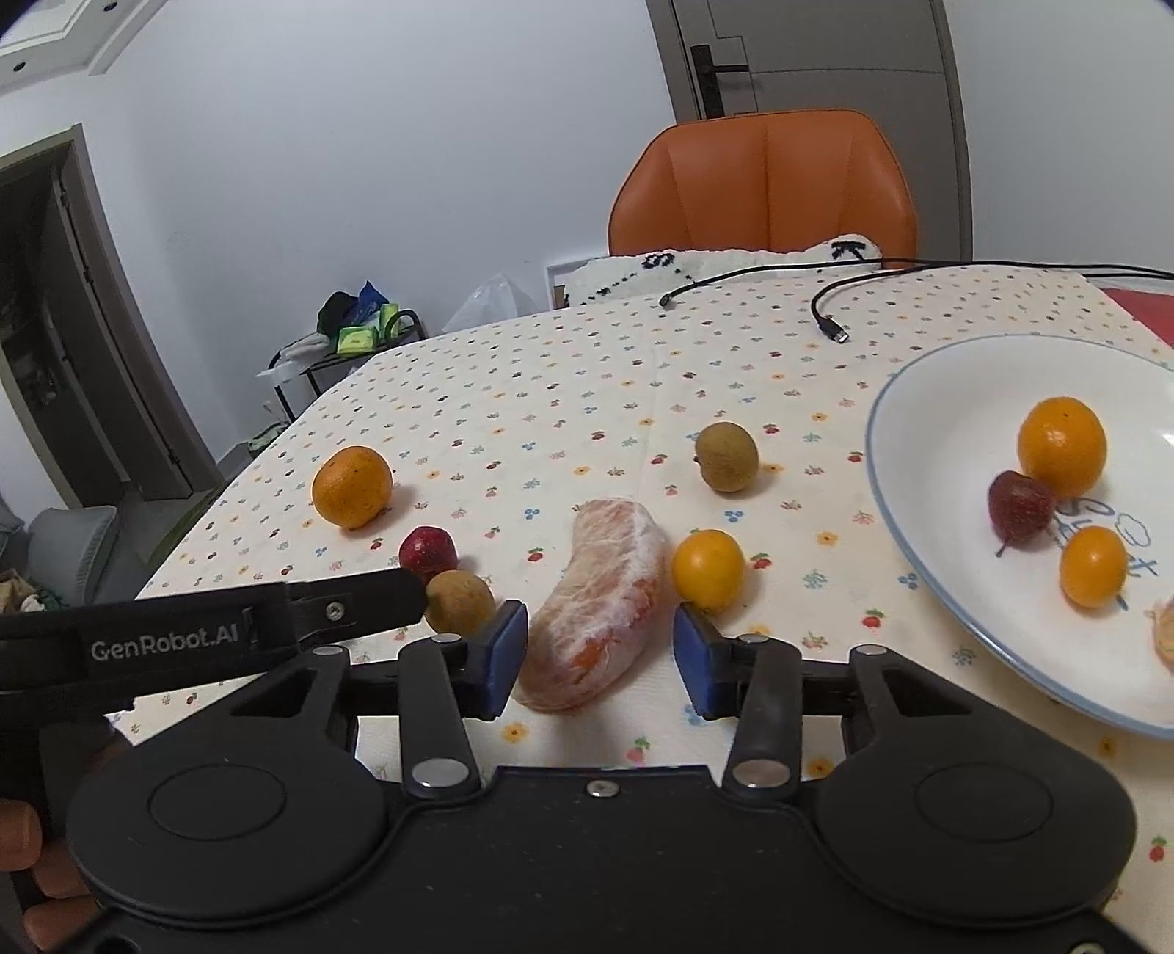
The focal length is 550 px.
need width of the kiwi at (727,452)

roughly 0.023m

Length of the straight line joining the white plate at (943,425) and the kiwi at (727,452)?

0.090m or so.

